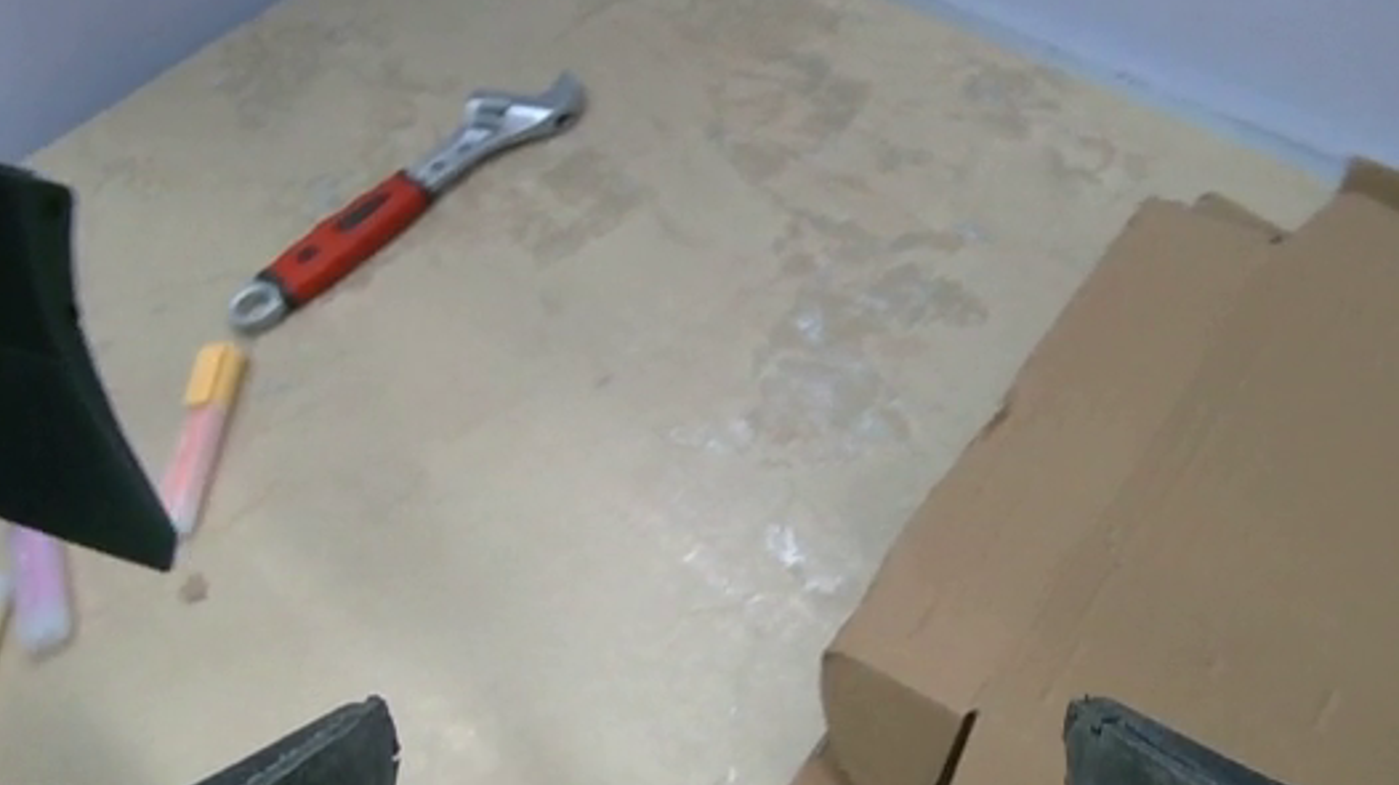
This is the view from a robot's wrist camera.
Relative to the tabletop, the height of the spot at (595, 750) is 0.0 cm.
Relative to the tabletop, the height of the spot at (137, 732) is 0.0 cm.
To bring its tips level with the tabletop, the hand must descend 31.0 cm.
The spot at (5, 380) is 22.0 cm above the tabletop.
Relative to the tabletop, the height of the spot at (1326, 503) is 6.9 cm.
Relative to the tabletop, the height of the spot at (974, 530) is 7.0 cm.
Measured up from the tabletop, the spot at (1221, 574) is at 7.0 cm.
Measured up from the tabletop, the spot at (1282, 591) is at 6.9 cm.
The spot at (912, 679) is 7.1 cm above the tabletop.
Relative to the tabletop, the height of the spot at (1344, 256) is 7.2 cm.
